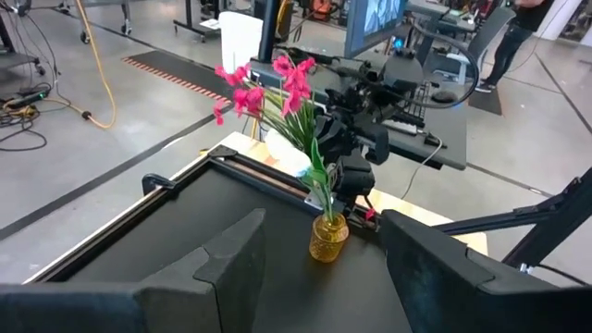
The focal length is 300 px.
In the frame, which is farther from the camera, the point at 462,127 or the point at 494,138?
the point at 494,138

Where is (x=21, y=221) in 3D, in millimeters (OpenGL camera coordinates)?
(-1434, -270, -1536)

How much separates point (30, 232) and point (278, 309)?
1626 mm

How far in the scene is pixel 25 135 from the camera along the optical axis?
203.6cm

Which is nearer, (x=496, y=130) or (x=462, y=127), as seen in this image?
(x=462, y=127)

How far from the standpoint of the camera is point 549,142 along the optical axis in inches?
126.92

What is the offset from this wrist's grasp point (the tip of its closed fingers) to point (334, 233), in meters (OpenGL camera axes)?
(0.059, -0.105, -0.472)

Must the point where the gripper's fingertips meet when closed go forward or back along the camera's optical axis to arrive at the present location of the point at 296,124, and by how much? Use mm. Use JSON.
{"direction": "forward", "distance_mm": 323}

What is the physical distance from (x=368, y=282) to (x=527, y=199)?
2449 millimetres

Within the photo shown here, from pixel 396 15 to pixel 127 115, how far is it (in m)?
2.192

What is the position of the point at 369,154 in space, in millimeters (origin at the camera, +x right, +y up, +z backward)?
(113, 25, -478)

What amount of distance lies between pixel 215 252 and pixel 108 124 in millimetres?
2673

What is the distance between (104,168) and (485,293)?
2.264 m

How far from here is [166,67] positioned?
3214 mm

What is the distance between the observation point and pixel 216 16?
14.447ft

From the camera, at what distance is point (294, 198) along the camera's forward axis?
73.5cm

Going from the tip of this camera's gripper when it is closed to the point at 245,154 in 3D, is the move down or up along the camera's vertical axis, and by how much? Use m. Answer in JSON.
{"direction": "up", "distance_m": 0.059}

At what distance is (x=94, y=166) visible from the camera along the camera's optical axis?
6.296 ft

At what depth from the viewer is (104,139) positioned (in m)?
2.147

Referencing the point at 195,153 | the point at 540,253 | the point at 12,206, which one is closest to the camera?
the point at 540,253

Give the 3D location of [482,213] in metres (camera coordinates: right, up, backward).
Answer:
(1.331, -0.317, -2.155)

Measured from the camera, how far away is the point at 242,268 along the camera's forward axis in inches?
2.92

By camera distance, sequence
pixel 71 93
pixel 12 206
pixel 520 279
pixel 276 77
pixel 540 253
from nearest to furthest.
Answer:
1. pixel 520 279
2. pixel 540 253
3. pixel 276 77
4. pixel 12 206
5. pixel 71 93

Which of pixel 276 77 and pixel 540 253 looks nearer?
pixel 540 253

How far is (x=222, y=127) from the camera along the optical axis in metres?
2.505

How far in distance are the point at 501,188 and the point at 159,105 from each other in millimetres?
2978

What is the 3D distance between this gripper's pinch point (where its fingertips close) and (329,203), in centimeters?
44.4
